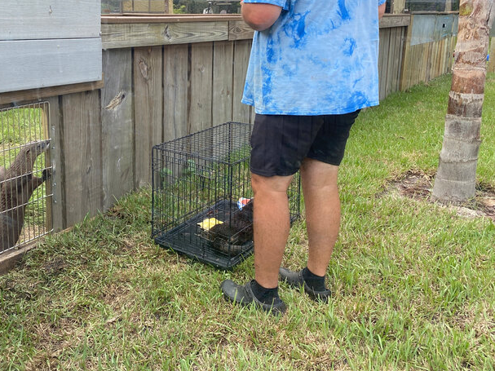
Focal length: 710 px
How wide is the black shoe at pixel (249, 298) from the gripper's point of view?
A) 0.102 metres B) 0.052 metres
A)

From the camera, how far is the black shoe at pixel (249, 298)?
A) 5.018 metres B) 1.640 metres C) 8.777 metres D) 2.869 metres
D)

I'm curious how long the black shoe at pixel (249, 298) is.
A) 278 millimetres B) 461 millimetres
A)

